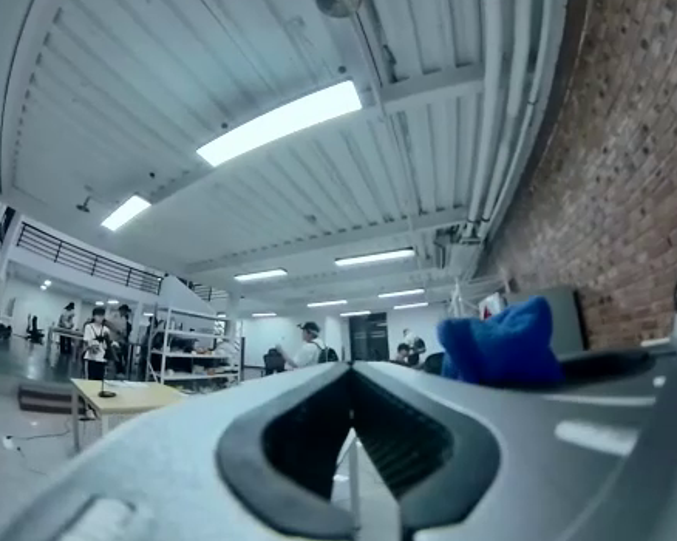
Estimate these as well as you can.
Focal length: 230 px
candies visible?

No.

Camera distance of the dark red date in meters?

I can't see the dark red date here.

What's the depth of the cloth in this frame in meters?

Around 0.10 m.

